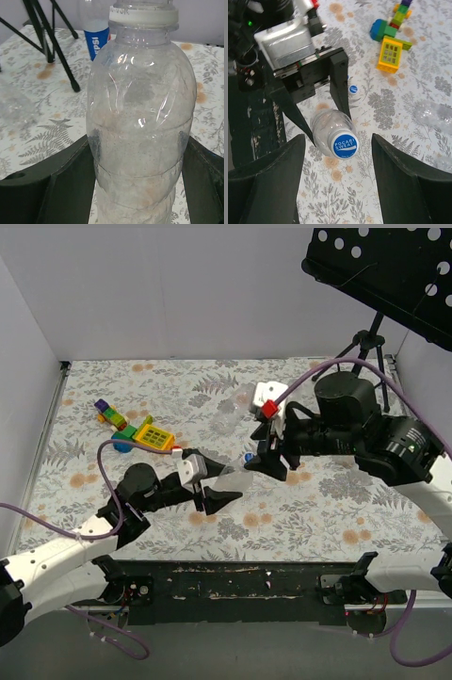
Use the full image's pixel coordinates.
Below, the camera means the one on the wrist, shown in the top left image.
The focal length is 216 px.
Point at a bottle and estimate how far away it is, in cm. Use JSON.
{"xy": [140, 114], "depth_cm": 9.6}
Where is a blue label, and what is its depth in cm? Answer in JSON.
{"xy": [97, 40], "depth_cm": 44.8}
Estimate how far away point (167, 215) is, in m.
0.134
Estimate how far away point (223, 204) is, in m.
0.068
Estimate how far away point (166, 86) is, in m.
0.097
